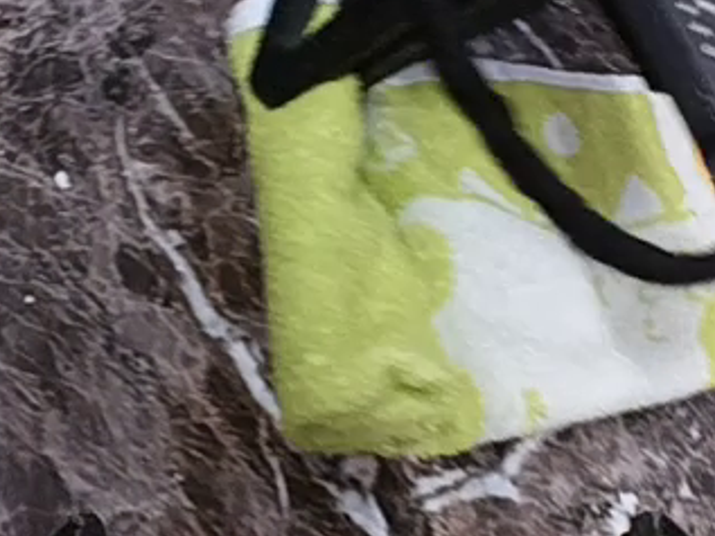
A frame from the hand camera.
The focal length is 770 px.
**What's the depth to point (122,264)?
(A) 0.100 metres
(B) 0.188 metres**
B

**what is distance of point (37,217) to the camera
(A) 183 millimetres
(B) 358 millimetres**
A

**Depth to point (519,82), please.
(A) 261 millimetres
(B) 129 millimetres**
A

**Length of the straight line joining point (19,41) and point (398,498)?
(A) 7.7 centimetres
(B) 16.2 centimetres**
B

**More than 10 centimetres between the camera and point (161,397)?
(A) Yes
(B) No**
A

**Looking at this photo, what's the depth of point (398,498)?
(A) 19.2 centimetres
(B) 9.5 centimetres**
A

